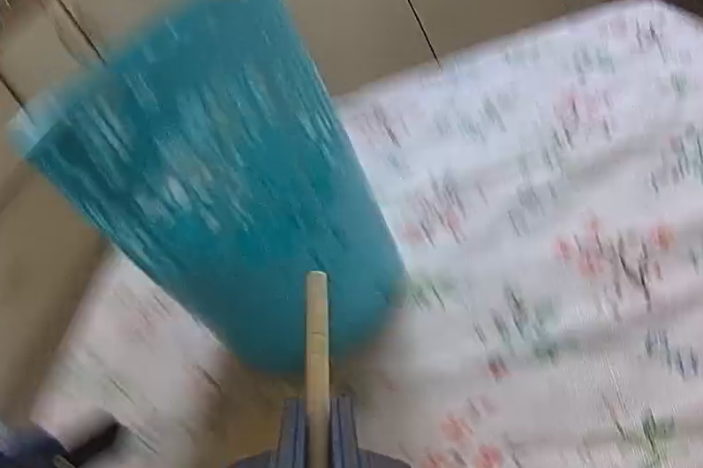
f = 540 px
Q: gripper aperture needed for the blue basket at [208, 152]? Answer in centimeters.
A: 10.5 cm or so.
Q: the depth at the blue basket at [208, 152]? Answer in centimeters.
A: It's 18.6 cm away.
